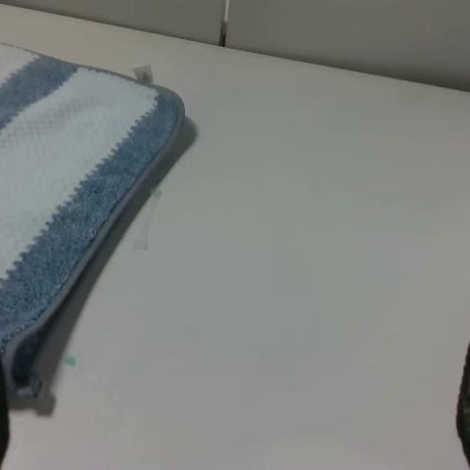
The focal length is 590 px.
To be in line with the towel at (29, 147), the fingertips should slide 163 mm left.
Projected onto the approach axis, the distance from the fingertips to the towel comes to 405 mm.
